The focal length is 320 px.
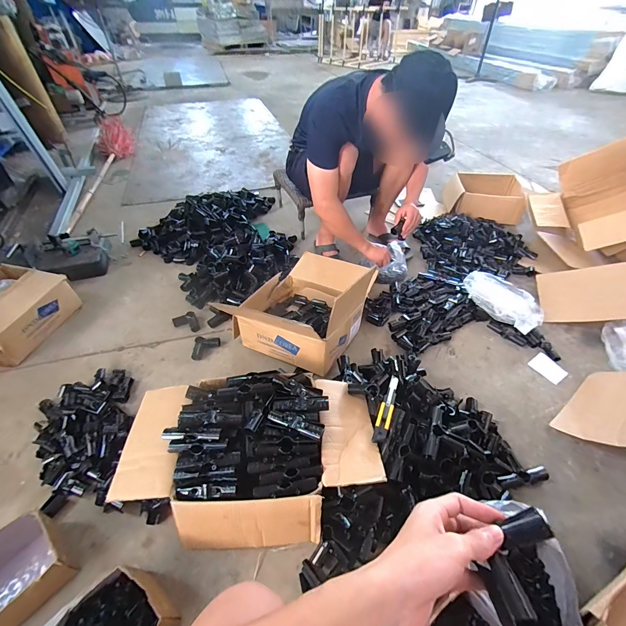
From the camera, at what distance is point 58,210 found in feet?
5.604

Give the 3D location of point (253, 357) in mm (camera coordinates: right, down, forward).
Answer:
(-198, 148, 1055)

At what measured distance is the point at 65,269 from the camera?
1.295 meters

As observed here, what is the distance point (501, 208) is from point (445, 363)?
1.127 m

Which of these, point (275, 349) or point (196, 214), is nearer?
point (275, 349)

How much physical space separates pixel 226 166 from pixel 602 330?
2292mm

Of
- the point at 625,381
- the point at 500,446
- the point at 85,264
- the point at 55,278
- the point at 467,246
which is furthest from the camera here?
the point at 467,246

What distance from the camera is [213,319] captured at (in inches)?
45.76

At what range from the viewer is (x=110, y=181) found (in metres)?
2.109

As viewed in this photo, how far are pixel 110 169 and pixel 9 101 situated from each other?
0.613m

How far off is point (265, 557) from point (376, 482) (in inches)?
11.39

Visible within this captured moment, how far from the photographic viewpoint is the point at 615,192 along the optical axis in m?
1.638

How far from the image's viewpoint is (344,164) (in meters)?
1.133

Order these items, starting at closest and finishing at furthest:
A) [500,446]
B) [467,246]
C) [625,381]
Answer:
1. [500,446]
2. [625,381]
3. [467,246]

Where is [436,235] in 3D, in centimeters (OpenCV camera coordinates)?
(60.0, -37.3, 156.2)

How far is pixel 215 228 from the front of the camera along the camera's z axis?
1546 millimetres

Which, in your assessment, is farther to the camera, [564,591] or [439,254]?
[439,254]

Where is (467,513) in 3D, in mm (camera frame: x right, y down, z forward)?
(165, 214, 333)

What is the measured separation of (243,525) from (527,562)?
59.6 cm

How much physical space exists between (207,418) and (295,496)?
0.252 meters

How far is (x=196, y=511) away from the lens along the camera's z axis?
0.644 m

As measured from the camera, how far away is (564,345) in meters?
1.139
